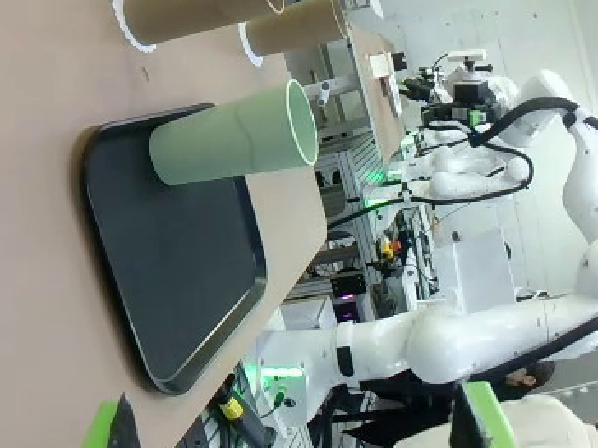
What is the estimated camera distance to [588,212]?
1.051 m

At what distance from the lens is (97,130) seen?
0.496 meters

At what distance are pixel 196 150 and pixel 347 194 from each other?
196.6 centimetres

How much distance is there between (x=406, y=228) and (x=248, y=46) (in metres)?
2.080

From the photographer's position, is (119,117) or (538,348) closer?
(119,117)

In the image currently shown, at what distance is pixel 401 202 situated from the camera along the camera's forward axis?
8.260 feet

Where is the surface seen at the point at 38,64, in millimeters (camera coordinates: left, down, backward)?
(214, -130, -447)

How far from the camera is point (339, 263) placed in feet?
9.699

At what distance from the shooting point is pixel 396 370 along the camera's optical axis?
1.046 metres

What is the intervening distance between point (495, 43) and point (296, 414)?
4668 millimetres

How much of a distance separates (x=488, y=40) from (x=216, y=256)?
4.921 metres

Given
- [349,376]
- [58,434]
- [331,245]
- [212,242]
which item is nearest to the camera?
[58,434]

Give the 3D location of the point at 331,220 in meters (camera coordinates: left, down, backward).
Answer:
(-0.140, -0.014, -2.601)

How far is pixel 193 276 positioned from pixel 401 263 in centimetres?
218.7

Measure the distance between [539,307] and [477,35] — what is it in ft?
14.847

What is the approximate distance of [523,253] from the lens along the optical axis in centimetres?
512.4

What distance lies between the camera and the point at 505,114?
1.123m

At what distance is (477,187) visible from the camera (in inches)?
104.82

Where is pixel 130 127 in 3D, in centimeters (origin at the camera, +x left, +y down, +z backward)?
(16.2, -9.2, -55.3)

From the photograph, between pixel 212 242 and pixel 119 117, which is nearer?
pixel 119 117

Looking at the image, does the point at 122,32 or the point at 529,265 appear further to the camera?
the point at 529,265

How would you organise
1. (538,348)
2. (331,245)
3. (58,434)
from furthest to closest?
1. (331,245)
2. (538,348)
3. (58,434)

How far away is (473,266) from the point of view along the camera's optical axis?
265.2 cm
